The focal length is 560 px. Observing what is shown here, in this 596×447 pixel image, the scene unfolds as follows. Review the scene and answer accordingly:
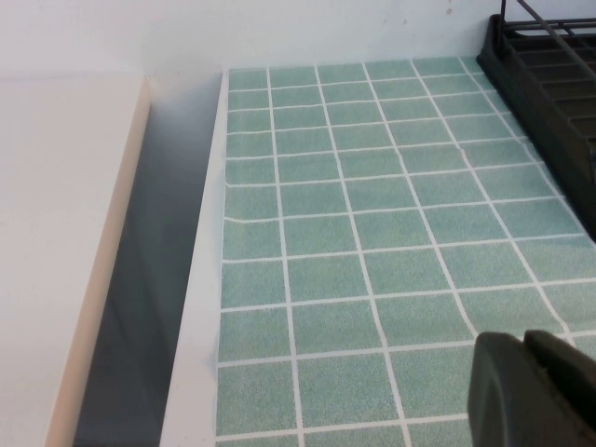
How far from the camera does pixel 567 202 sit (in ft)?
1.32

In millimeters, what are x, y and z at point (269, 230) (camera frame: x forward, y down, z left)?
(393, 1, 21)

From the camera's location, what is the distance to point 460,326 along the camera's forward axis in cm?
31.9

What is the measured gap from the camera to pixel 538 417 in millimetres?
81

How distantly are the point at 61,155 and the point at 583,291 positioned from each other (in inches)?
15.73

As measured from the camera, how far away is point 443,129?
1.605ft

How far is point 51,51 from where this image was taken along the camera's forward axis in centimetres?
56.1

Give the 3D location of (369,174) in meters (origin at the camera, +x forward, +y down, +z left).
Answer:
(0.440, -0.042, -0.054)

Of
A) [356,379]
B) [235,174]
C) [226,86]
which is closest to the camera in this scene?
[356,379]

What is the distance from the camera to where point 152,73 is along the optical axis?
0.58 meters

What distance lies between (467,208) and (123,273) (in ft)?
1.53

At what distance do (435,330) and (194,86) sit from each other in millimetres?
388

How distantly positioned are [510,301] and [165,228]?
458 millimetres

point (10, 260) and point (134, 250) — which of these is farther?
point (134, 250)

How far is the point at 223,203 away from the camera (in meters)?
0.42

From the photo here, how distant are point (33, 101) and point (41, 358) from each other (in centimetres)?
32.4

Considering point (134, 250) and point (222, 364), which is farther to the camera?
point (134, 250)

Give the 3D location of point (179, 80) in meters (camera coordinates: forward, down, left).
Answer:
(0.586, -0.153, 0.124)

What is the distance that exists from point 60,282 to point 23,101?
0.885ft

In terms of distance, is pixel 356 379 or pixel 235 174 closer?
pixel 356 379

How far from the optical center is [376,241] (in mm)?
380

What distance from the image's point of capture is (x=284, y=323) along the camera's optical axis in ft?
1.07

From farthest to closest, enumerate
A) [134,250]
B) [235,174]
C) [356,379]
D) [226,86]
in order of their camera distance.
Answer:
[134,250] > [226,86] > [235,174] > [356,379]
